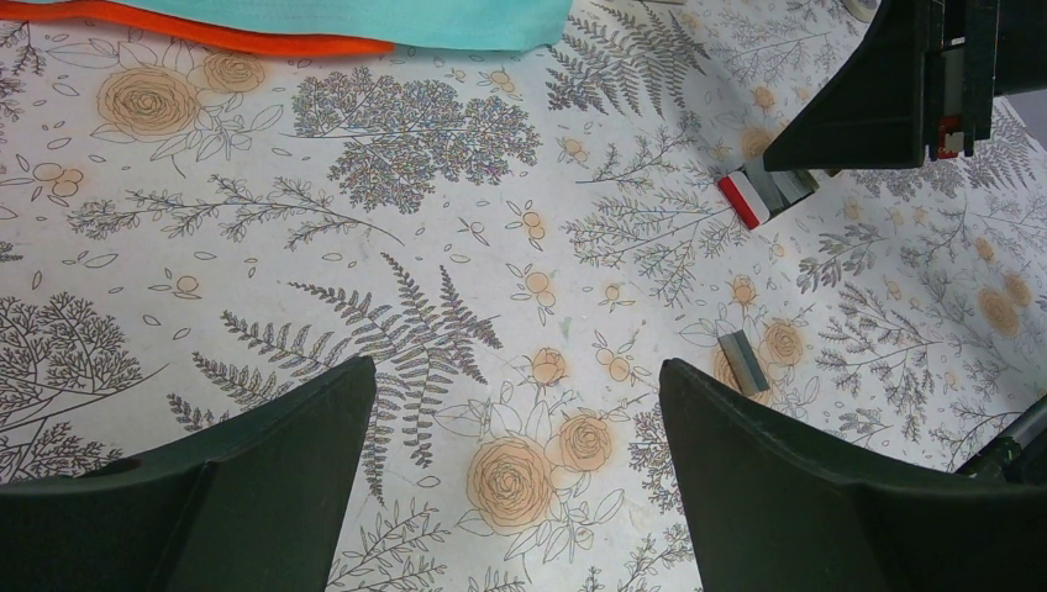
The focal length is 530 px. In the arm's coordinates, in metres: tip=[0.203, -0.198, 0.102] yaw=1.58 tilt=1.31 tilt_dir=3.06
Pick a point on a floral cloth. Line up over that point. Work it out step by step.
Floral cloth: at (445, 212)
Where the gripper would land: (450, 428)
Offset right in the picture ≈ -0.010 m
Offset up in the picture ≈ 0.107 m
Picture right, in the arm's axes = (cos(yaw), sin(yaw)) = (cos(1.58), sin(1.58)) = (-0.009, 1.000)
Picture up, in the arm's axes = (-sin(yaw), cos(yaw)) = (-1.000, -0.009)
Move = offset right * picture right + offset up * picture up = -0.010 * (-0.009, 1.000) + 0.107 * (-1.000, -0.009) = (-0.107, -0.011) m
Target = tip + move = (0.203, -0.198) + (-0.107, -0.011) = (0.096, -0.209) m
Length of the move = sqrt((-0.107)^2 + (-0.011)^2) = 0.108 m
Lined up to begin with (within 0.02 m)? 0.108 >= 0.02, so no
